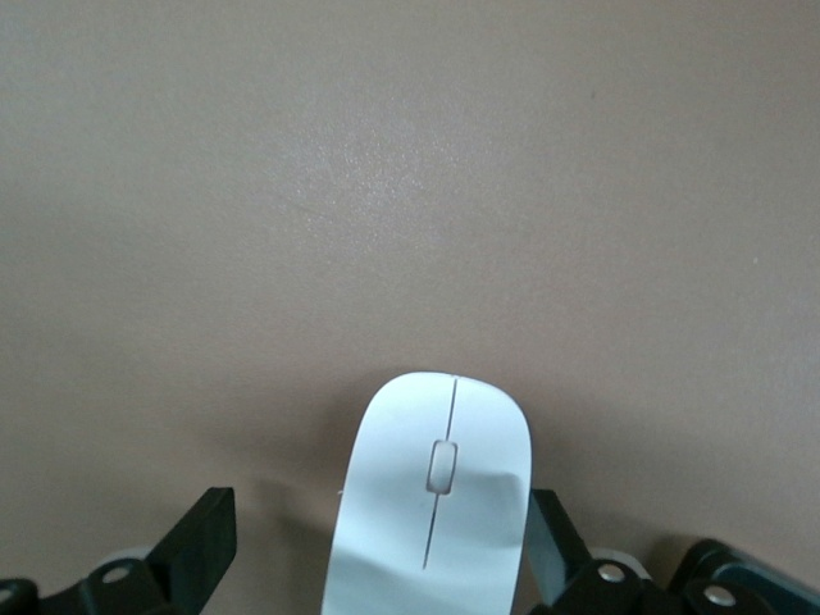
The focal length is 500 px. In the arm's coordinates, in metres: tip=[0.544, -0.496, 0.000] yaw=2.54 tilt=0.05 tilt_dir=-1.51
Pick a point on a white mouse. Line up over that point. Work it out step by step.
White mouse: at (437, 501)
Going straight down, the gripper lands at: (382, 500)
Error right in the image ≈ 0.018 m
Error up in the image ≈ 0.004 m
Image right, in the arm's axes = (cos(yaw), sin(yaw)) = (cos(2.54), sin(2.54)) = (-0.824, 0.566)
Image up, in the arm's axes = (-sin(yaw), cos(yaw)) = (-0.566, -0.824)
Move = error right × image right + error up × image up = 0.018 × (-0.824, 0.566) + 0.004 × (-0.566, -0.824) = (-0.017, 0.007) m
Target = tip + move = (0.544, -0.496) + (-0.017, 0.007) = (0.527, -0.489) m
Length of the move = √((-0.017)² + 0.007²) = 0.018 m
Lined up to begin with (within 0.02 m)? 0.018 < 0.02, so yes
